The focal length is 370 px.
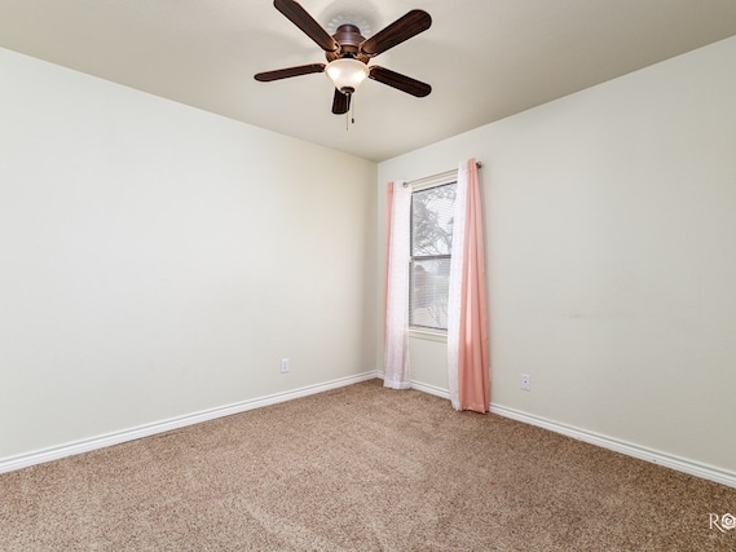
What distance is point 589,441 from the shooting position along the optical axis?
2569 mm

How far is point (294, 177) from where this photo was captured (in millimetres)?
3506

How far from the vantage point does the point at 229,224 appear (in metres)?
3.10

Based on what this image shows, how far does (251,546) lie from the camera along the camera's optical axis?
158 cm

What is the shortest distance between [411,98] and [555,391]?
94.4 inches

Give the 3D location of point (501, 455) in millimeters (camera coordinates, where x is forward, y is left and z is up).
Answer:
(2387, -847, -1146)

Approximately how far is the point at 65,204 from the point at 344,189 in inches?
92.0

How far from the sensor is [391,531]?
1668mm

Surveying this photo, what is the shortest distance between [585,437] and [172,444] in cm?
283

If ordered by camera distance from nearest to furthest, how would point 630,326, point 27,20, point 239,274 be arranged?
point 27,20, point 630,326, point 239,274

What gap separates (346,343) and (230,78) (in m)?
2.58

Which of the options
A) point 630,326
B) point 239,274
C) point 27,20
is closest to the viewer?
point 27,20

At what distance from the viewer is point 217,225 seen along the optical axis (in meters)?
3.03

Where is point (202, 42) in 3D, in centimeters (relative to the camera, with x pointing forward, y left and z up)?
(212, 94, 133)

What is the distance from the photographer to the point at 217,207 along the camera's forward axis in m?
3.03

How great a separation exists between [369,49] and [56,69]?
80.3 inches

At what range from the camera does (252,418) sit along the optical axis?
3.00 m

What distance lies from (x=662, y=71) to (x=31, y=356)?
4213mm

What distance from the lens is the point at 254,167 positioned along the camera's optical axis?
3.24 meters

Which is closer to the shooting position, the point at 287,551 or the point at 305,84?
the point at 287,551

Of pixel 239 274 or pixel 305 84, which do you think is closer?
pixel 305 84

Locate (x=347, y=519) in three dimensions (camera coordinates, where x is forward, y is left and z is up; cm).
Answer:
(176, 10, -115)

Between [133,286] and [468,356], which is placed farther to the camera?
[468,356]
